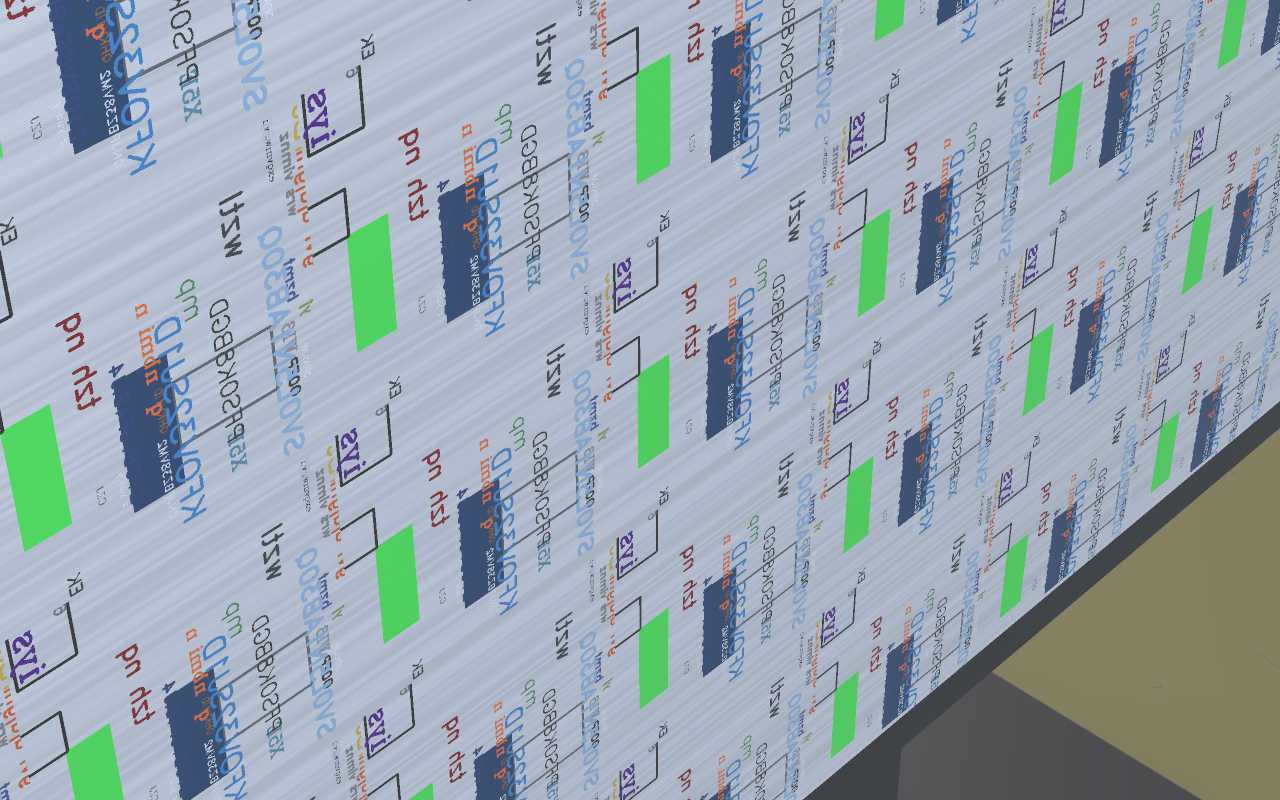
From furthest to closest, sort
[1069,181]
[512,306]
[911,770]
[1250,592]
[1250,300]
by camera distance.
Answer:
[1250,592], [911,770], [1250,300], [1069,181], [512,306]

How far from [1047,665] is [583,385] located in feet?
1.041

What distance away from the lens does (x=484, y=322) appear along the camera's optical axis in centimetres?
38.1

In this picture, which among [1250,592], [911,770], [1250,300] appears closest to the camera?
[1250,300]

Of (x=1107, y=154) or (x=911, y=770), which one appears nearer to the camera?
(x=1107, y=154)

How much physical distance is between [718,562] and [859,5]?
0.342ft

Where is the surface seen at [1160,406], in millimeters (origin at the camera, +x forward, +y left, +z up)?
(578, -115, -1)

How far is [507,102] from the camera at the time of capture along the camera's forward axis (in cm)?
36.3

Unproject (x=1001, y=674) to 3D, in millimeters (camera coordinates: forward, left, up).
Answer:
(691, -95, -72)

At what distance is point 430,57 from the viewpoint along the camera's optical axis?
0.347 m

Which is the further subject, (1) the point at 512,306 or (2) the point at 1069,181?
(2) the point at 1069,181

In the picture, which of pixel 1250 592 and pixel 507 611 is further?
pixel 1250 592

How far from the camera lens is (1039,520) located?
557 millimetres

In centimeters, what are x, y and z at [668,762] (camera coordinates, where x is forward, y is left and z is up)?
(48.2, -0.5, -6.7)

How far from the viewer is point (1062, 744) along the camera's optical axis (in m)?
0.657

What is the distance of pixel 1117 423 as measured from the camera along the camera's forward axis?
1.852 feet

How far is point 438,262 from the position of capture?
367 mm

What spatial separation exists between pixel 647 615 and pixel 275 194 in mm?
141

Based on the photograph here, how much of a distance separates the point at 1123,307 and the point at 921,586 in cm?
7.2

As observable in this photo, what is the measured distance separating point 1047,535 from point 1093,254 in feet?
0.238

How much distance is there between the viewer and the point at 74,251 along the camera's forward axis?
0.315 m

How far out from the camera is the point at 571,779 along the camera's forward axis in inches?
18.03

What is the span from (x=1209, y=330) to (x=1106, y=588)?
0.152m
